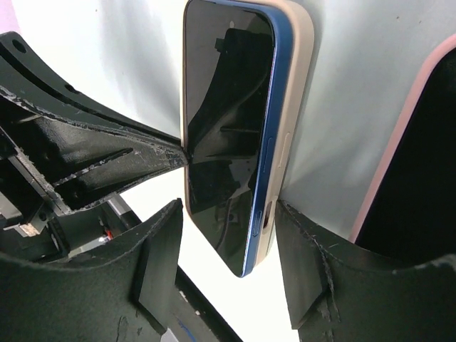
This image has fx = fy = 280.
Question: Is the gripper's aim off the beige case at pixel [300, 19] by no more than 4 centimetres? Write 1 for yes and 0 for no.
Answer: 0

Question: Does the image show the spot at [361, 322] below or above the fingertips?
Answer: below

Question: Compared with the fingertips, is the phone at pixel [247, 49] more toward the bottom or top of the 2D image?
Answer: top

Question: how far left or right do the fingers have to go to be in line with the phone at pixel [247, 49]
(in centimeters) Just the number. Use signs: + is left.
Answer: -0.8

